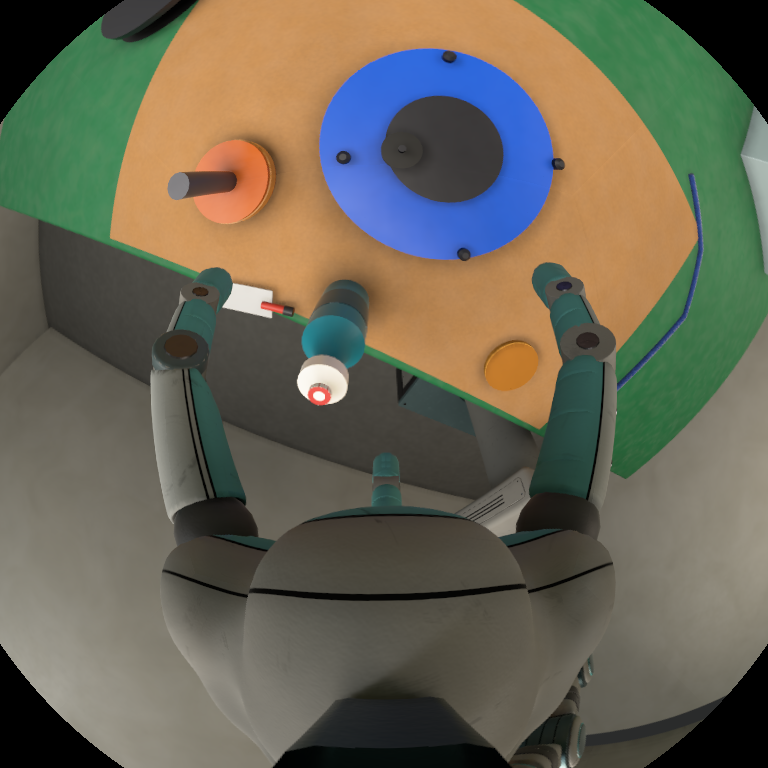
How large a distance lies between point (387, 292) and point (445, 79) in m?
0.30

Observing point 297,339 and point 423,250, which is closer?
point 423,250

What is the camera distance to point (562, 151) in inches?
8.88

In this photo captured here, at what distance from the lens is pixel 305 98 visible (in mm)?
198

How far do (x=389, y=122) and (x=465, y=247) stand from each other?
0.18m

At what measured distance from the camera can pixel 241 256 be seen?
12.94 inches

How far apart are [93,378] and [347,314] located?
2.06m

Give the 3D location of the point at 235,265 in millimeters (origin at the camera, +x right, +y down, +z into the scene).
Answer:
(-212, -169, 336)

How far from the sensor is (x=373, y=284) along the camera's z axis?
365 mm

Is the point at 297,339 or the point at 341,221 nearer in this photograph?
the point at 341,221

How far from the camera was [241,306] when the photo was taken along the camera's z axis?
378 millimetres

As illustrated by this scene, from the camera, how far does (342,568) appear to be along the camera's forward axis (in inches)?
0.96

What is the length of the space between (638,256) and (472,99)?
0.37 m

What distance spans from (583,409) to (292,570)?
7.8cm

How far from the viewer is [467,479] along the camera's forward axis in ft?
6.59

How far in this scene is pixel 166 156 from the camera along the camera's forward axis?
0.21 metres

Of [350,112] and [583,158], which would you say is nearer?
[350,112]

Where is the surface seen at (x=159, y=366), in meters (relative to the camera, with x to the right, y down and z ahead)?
(-0.073, -0.006, 0.070)

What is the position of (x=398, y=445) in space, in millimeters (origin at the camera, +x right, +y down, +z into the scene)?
(91, 384, 1717)

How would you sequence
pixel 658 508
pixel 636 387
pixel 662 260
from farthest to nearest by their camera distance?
pixel 658 508, pixel 636 387, pixel 662 260

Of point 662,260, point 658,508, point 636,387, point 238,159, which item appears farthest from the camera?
point 658,508

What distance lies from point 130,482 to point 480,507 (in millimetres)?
1611

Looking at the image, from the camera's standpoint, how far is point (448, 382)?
47.4cm
